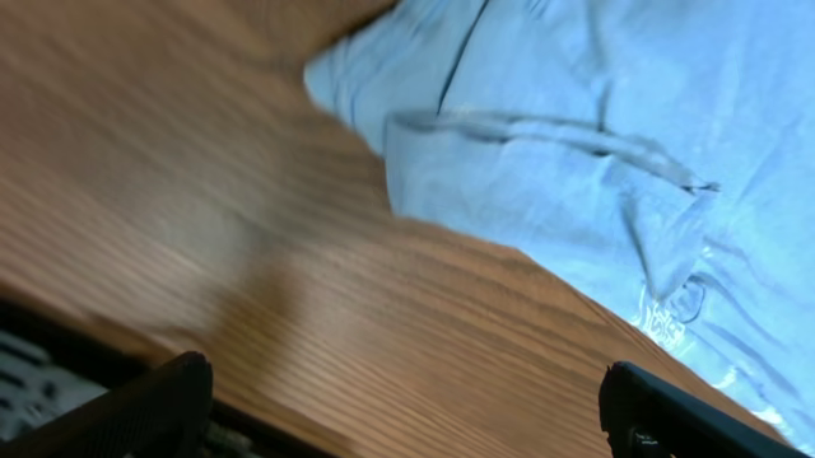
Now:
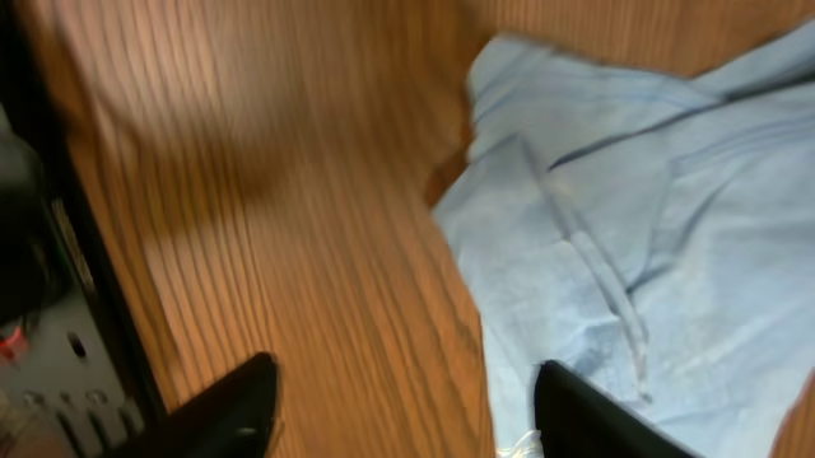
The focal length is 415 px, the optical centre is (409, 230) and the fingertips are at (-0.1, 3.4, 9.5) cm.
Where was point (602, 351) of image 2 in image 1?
[626, 189]
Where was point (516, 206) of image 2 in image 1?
[442, 156]
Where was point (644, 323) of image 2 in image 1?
[642, 137]
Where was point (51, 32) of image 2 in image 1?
[87, 318]
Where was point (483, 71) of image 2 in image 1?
[320, 93]
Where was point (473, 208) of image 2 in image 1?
[415, 185]
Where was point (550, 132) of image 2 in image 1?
[409, 88]
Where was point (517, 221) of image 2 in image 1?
[457, 163]
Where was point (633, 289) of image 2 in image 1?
[603, 123]
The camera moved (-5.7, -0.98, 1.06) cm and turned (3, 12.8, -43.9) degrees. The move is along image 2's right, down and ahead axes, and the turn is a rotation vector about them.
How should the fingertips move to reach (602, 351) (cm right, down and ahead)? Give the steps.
Match in image 1: (626, 189)
Lens distortion: small
With the camera's turn undone = (626, 189) rotated by (-3, -12.8, 43.9) degrees = (491, 328)
Disparity in x = 491 - 602 = -111 px
Pixels from centre = 491 - 409 = 82 px
Depth = (focal length * move right - pixels from centre * move ahead) / disparity = (415 * (-5.7) - 82 * 1.06) / (-111) = (-2365.5 - 86.92) / (-111) = -2452.42 / (-111) = 22.1 cm
Right of the camera = (x - centre x) * depth / focal length = (602 - 409) * 22.1 / 415 = 10.3 cm
Down from the camera = (y - centre y) * depth / focal length = (351 - 230) * 22.1 / 415 = 6.4 cm
Offset = (right, down, depth) - fingertips = (10.3, 6.4, 22.1) - (-0.1, 3.4, 9.5) = (10.4, 3.0, 12.6) cm
Would the fingertips close on that exact spot? no
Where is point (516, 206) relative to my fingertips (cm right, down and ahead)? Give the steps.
Match in image 1: (442, 156)
Lens distortion: small
With the camera's turn undone = (442, 156) rotated by (-3, -12.8, 43.9) degrees = (392, 186)
Disparity in x = 392 - 516 = -124 px
Pixels from centre = 392 - 409 = -17 px
Depth = (focal length * move right - pixels from centre * move ahead) / disparity = (415 * (-5.7) - (-17) * 1.06) / (-124) = (-2365.5 - (-18.02)) / (-124) = -2347.48 / (-124) = 18.9 cm
Right of the camera = (x - centre x) * depth / focal length = (516 - 409) * 18.9 / 415 = 4.9 cm
Down from the camera = (y - centre y) * depth / focal length = (206 - 230) * 18.9 / 415 = -1.1 cm
Offset = (right, down, depth) - fingertips = (4.9, -1.1, 18.9) - (-0.1, 3.4, 9.5) = (5.0, -4.5, 9.4) cm
Would the fingertips close on that exact spot? no
